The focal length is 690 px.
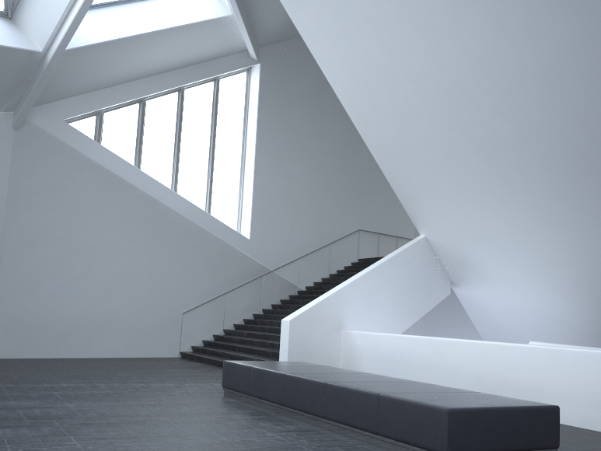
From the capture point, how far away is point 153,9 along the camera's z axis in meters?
18.4

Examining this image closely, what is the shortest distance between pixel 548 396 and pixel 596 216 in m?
3.55

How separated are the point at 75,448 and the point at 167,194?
45.7ft

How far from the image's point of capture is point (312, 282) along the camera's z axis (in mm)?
23898

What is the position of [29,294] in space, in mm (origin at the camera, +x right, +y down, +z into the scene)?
(-6686, 1704, 17249)

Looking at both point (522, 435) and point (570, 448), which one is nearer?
point (522, 435)

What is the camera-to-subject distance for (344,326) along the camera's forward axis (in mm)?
15661

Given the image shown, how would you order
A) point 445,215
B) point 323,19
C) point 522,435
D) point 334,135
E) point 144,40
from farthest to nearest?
point 334,135 > point 144,40 > point 445,215 > point 323,19 > point 522,435

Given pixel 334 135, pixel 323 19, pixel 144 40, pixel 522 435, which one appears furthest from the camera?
pixel 334 135

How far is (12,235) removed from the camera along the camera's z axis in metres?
17.0

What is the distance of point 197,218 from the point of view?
68.3 feet

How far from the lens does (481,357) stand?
37.5ft

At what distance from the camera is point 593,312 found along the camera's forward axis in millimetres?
14750

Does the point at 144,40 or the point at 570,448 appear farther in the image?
the point at 144,40

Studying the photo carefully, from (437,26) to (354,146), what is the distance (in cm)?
1463

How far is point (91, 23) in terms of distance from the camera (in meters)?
17.1

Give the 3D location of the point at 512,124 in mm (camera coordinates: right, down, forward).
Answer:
(3625, -1719, 11682)

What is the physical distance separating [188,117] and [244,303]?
19.9 ft

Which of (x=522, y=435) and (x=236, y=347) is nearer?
(x=522, y=435)

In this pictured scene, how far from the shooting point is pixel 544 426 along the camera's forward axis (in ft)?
22.7

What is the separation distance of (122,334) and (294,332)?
6646 mm

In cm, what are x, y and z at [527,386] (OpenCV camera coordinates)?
(348, 247, 1045)

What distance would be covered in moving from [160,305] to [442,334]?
11276 mm
